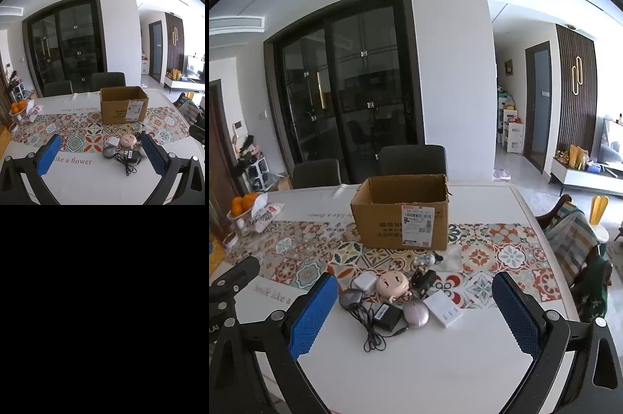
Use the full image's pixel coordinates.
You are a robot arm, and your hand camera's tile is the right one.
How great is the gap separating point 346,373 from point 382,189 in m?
0.485

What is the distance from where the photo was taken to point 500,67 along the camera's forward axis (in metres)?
3.421

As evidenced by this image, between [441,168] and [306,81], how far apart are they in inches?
64.89

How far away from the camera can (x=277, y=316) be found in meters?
0.060

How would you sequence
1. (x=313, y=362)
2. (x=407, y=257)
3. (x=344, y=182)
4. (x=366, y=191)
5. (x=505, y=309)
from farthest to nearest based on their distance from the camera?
(x=344, y=182), (x=366, y=191), (x=407, y=257), (x=313, y=362), (x=505, y=309)

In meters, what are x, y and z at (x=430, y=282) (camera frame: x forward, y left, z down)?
(0.397, -0.032, 0.162)

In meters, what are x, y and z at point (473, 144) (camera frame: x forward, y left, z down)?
(1.493, -0.464, -0.512)

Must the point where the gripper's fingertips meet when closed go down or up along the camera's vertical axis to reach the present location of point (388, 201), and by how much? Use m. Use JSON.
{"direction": "up", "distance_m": 0.063}

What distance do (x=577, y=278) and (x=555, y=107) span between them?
247.8 centimetres

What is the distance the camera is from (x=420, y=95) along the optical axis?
132.2cm

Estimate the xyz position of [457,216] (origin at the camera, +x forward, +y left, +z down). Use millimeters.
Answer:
(614, -132, 30)

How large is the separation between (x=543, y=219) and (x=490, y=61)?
49.20 inches

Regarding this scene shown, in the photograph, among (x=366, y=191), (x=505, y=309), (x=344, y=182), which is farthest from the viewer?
(x=344, y=182)

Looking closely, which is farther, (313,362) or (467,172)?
(467,172)

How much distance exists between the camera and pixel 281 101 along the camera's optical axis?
1.472 meters

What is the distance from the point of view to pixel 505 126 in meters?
3.306

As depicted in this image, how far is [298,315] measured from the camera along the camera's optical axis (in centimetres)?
6.5

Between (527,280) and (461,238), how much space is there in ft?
0.701

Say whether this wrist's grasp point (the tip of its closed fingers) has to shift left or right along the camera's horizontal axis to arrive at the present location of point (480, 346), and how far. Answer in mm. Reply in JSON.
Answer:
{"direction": "right", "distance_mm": 118}

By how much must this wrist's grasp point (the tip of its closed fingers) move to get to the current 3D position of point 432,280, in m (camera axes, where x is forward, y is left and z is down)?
(0.274, -0.035, 0.113)

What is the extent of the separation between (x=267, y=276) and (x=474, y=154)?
1.577m

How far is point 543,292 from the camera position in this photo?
344mm

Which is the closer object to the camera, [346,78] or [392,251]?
[392,251]

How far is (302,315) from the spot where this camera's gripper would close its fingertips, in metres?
0.079

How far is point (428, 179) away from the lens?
0.543m

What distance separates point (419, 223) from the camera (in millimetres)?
457

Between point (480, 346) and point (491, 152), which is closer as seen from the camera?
point (480, 346)
